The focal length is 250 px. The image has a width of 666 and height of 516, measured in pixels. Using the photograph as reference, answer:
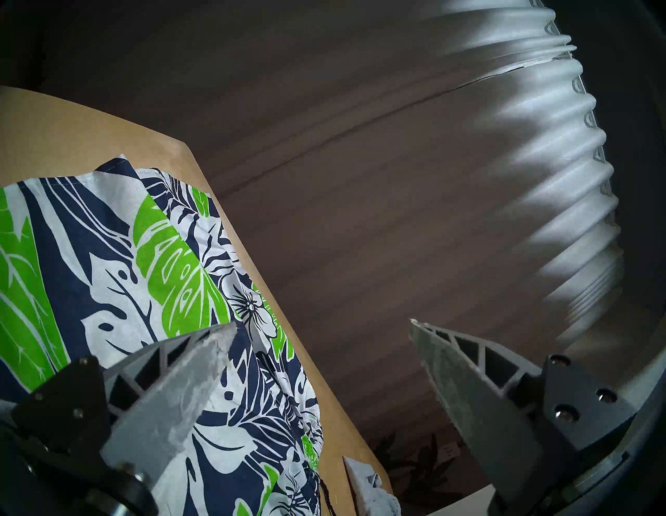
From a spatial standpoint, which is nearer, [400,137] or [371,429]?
[400,137]

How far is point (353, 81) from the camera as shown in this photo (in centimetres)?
96.4

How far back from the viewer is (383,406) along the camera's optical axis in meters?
1.34

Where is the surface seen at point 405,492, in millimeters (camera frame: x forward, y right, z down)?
(1110, 405, 1242)

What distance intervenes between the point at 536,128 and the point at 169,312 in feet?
5.53

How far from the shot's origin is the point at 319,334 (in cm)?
120.1

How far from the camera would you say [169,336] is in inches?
8.51

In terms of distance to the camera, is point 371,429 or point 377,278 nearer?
point 377,278

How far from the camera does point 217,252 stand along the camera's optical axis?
0.38 metres

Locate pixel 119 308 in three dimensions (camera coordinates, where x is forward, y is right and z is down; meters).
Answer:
(0.183, -0.169, 0.043)

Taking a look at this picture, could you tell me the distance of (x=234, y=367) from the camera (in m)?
0.25

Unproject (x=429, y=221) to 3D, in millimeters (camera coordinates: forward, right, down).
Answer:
(1148, 467, -161)

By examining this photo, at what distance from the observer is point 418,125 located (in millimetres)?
1044

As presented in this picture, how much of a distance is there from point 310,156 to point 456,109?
70.0 centimetres

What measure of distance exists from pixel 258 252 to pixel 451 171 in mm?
944

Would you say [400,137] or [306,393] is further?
[400,137]

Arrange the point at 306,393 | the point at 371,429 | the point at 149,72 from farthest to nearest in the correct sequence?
the point at 371,429
the point at 149,72
the point at 306,393

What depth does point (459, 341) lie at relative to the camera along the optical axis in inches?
3.40

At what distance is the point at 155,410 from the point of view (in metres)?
0.06

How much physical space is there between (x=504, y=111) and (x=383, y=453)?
1870 mm

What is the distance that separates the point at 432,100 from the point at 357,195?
0.53 meters

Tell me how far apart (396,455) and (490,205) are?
1513 mm

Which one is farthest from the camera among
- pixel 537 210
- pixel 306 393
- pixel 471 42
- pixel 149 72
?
pixel 537 210
